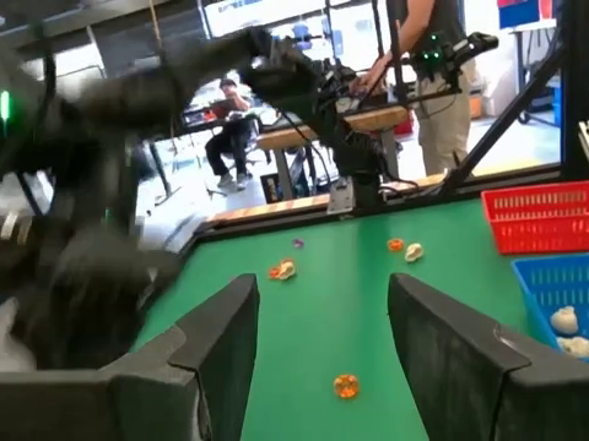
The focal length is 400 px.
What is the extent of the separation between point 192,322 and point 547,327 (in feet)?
1.105

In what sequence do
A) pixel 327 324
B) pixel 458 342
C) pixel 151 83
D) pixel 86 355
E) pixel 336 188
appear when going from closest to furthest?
pixel 458 342, pixel 86 355, pixel 151 83, pixel 327 324, pixel 336 188

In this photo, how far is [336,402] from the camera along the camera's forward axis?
0.367 m

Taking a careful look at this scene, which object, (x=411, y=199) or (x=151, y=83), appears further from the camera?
(x=411, y=199)

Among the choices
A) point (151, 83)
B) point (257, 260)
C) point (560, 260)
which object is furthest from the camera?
point (257, 260)

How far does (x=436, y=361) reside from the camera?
0.259ft

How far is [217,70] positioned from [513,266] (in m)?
0.361

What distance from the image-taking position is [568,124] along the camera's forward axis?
662mm

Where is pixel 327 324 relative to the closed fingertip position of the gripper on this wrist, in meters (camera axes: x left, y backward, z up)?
(-0.032, -0.377, -0.107)

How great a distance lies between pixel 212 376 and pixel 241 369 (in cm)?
2.0

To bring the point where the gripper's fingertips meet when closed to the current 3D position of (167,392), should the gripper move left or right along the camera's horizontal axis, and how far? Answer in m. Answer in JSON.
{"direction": "left", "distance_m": 0.024}

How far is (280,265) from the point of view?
0.657 metres

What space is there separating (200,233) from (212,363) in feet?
2.636

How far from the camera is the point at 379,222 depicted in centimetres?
73.8

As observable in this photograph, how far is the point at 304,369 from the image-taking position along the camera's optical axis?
0.419 metres

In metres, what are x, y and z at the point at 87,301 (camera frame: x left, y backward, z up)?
(0.121, -0.228, -0.048)

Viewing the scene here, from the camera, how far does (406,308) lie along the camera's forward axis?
0.303 feet

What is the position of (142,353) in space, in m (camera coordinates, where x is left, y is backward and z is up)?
(0.025, -0.064, -0.022)

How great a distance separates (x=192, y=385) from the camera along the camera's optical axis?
57 millimetres

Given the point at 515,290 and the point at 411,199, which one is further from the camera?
the point at 411,199

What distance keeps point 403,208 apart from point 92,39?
4.534m

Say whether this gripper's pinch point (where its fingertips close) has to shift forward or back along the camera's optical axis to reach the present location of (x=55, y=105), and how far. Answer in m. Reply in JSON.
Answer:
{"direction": "forward", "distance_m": 0.152}

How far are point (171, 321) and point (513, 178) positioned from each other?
649 millimetres

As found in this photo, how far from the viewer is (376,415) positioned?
13.39 inches

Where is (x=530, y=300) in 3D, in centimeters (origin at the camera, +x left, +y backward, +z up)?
(-20.8, -35.1, -7.1)

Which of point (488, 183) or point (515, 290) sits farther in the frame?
point (488, 183)

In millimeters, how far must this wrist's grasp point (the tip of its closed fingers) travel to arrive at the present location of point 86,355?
192
